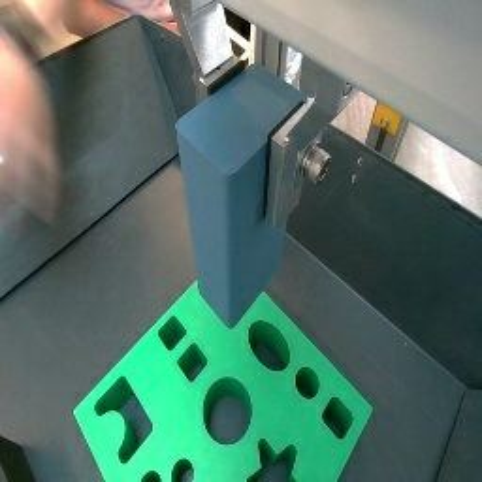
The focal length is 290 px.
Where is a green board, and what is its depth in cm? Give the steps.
Location: (292, 415)
Edges: (100, 383), (349, 383)
Size in pixels = 349 - 100 = 249 px
True size: about 27.6 cm
Distance = focal length * true size / size in pixels = 290 * 27.6 / 249 = 32.1 cm
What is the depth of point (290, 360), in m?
0.336
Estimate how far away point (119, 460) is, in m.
0.290
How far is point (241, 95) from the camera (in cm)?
12.4
